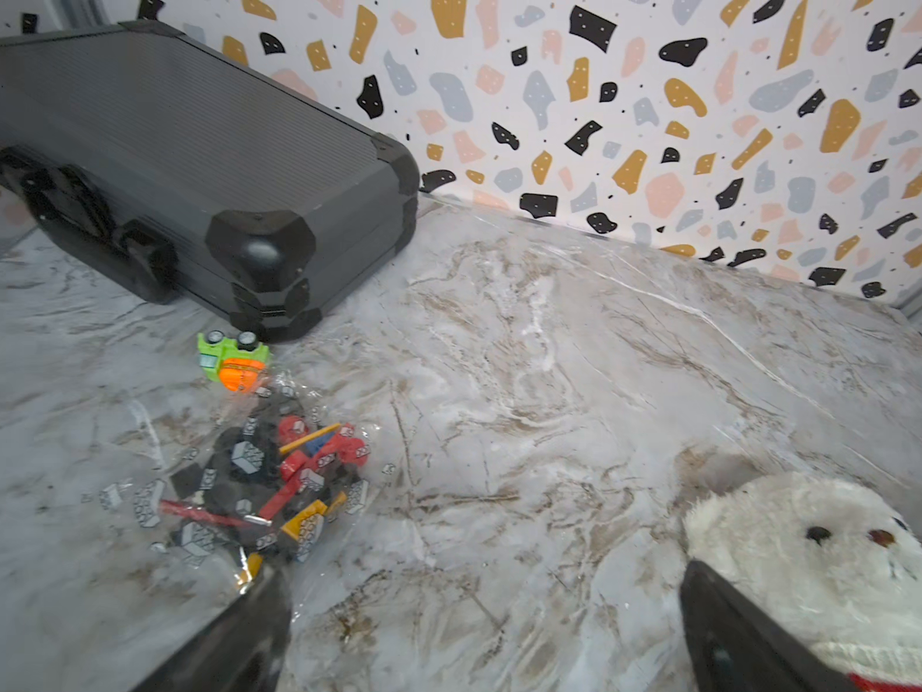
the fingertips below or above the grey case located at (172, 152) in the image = below
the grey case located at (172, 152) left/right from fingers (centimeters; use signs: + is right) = -22.9
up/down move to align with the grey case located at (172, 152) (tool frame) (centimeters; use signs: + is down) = -9.1
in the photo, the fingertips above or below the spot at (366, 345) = below
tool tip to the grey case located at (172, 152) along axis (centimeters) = 27.3
